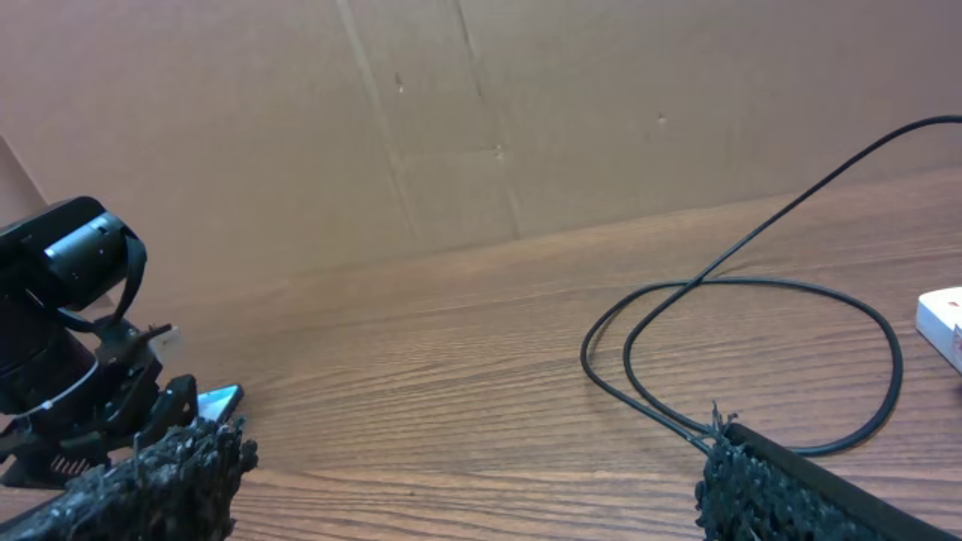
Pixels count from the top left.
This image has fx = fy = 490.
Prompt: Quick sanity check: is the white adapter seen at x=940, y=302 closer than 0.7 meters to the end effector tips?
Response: Yes.

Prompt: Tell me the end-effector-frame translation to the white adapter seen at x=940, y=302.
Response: Right 0.284 meters, down 0.072 meters and forward 0.193 meters.

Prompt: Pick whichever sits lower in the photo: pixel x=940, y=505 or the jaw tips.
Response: Pixel x=940, y=505.

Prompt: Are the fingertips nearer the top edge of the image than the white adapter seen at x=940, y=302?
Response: No.

